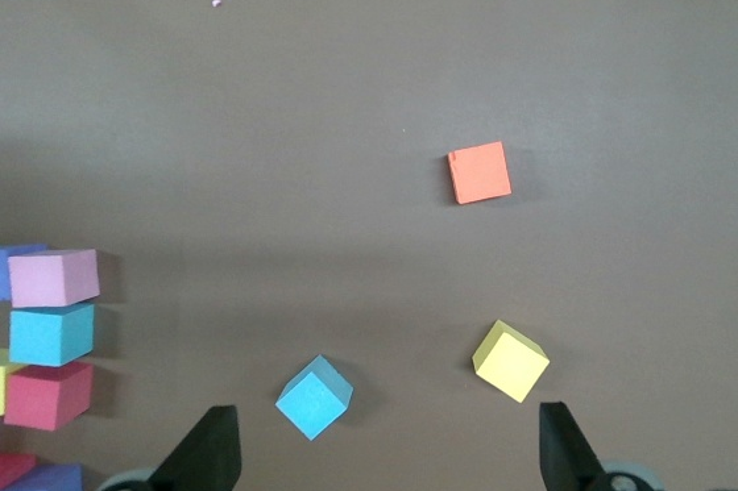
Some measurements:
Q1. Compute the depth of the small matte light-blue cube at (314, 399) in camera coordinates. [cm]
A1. about 58.6 cm

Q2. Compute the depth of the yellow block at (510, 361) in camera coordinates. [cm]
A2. about 58.1 cm

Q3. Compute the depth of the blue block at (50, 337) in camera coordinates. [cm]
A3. about 58.3 cm

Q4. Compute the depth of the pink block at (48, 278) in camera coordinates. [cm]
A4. about 57.7 cm

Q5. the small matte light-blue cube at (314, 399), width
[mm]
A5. about 76 mm

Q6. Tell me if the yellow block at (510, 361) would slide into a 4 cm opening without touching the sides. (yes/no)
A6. no

